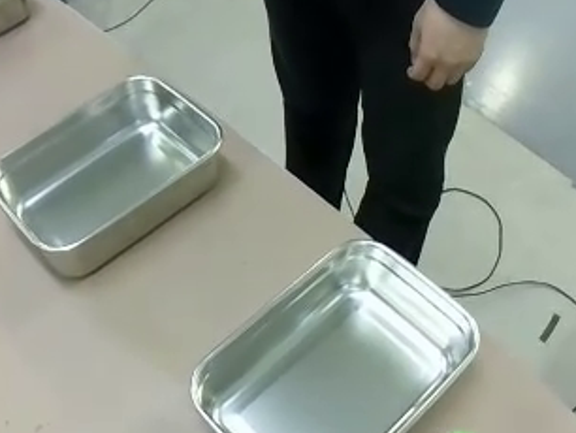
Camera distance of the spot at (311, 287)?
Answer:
The depth is 492 mm.
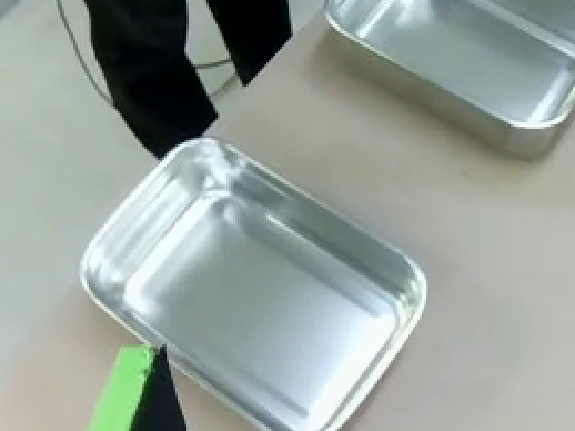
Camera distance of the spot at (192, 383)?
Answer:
The depth is 493 mm.
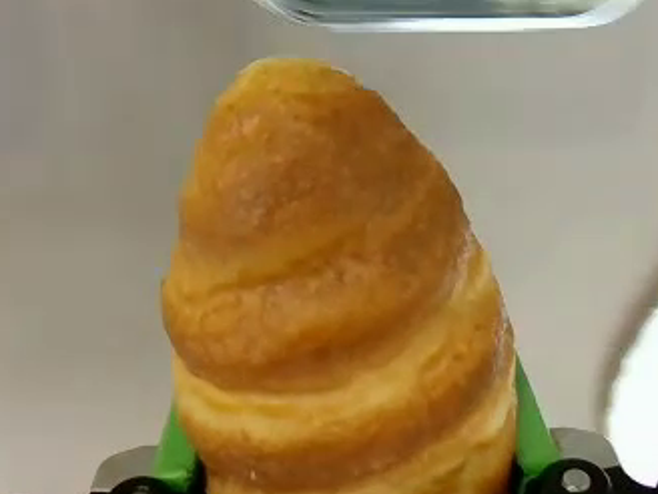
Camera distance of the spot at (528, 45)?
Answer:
The depth is 261 mm.
